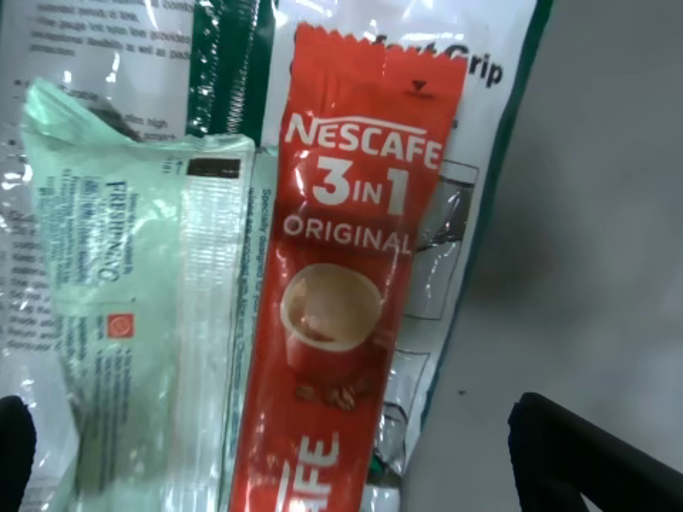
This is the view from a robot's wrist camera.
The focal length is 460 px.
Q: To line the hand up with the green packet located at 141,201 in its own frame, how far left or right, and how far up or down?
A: To line the gripper up with the green packet located at 141,201 in its own frame, it should move 2.6 centimeters to the left and 4.2 centimeters up.
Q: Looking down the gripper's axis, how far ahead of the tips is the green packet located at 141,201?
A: Along the tool axis, the green packet located at 141,201 sits beyond the tool tip by 1.7 centimeters.
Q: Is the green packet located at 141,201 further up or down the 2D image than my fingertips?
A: In the 2D image, the green packet located at 141,201 appears further up.
